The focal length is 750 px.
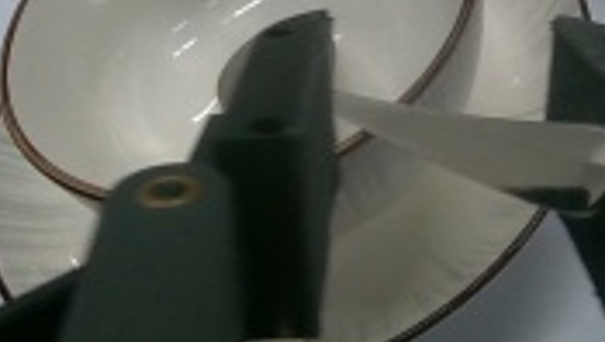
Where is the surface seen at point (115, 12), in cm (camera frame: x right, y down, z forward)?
(-5.1, -4.4, 21.1)

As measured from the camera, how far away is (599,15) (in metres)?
0.23

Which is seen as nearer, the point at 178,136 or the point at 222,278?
the point at 222,278

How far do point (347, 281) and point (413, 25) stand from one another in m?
0.07

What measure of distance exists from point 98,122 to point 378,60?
0.08 metres

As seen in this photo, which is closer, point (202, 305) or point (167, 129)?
point (202, 305)

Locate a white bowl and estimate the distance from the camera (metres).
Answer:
(178, 12), 0.217 metres

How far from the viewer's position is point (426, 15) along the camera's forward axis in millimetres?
194

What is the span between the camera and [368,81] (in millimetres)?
210

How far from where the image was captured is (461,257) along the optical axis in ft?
0.59

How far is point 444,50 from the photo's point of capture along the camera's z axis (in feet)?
0.47

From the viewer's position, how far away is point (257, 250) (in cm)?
8.8

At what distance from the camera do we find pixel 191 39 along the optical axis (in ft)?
0.71

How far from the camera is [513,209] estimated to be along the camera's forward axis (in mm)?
180

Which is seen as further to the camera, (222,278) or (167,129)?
(167,129)

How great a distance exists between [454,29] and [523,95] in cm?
6.8

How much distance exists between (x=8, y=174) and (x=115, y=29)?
0.06 metres

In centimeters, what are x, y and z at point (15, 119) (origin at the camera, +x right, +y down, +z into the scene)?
(-6.3, -1.2, 17.5)

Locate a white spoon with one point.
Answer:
[471,139]
